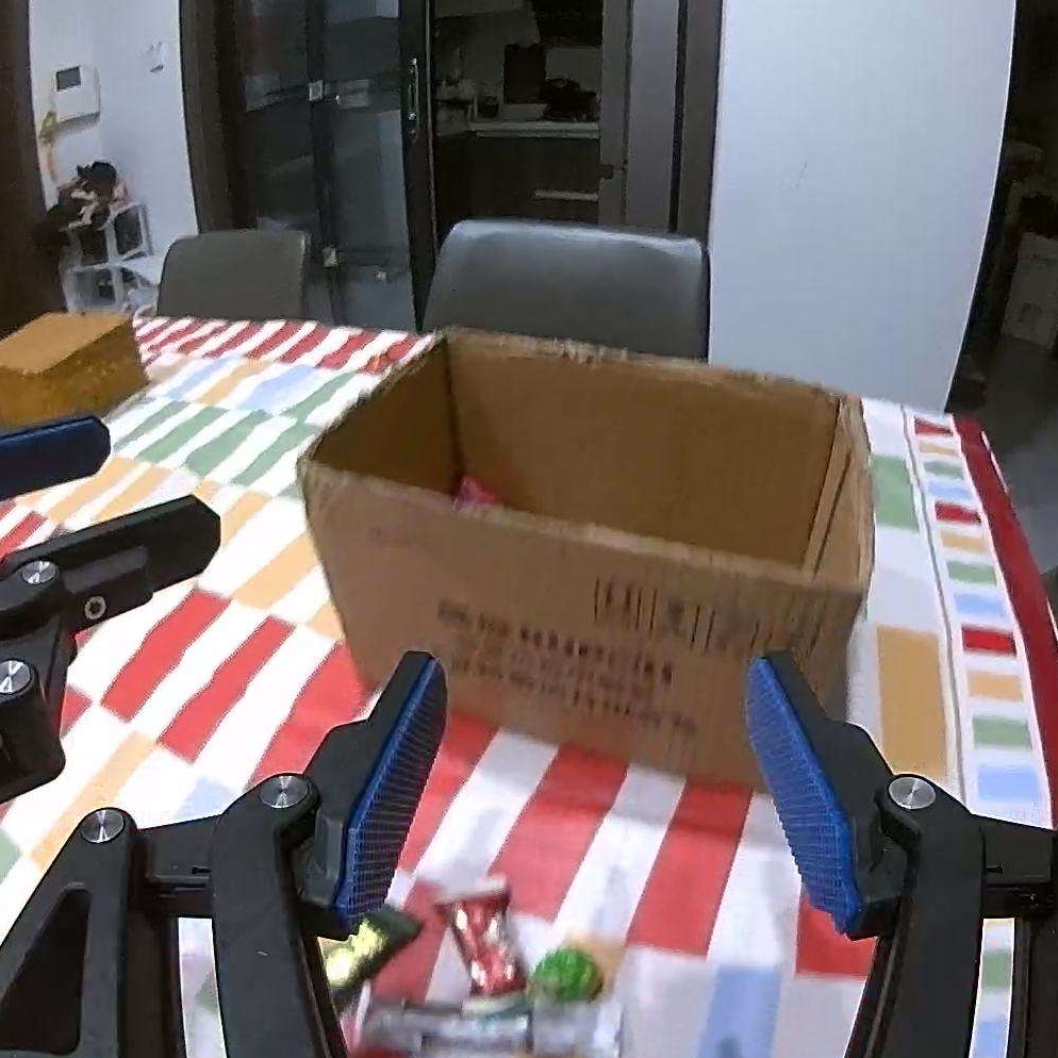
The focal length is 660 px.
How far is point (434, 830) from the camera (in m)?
0.272
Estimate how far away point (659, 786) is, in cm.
29.5
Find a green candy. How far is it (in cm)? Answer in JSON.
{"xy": [565, 976], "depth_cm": 20.2}
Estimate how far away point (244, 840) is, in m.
0.062
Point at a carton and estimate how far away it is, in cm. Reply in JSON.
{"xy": [678, 525], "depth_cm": 38.3}
